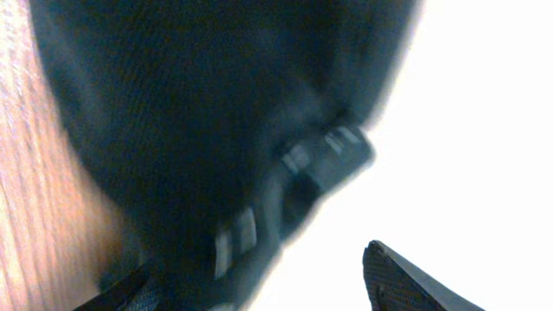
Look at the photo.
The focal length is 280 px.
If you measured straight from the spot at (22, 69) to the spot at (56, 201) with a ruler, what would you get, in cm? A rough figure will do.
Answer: 6 cm
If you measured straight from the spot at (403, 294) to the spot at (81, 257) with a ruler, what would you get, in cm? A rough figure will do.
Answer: 17 cm
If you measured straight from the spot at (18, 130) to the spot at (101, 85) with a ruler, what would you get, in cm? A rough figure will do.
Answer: 4 cm
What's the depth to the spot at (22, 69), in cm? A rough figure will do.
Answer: 10 cm
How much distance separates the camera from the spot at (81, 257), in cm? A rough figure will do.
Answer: 16 cm
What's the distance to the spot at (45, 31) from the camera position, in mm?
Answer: 103 mm
